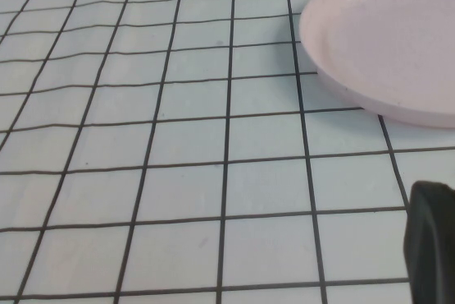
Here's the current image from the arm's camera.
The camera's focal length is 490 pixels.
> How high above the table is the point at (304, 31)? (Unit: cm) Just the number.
1.7
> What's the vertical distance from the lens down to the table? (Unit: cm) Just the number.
21.8
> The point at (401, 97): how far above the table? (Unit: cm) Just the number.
0.0
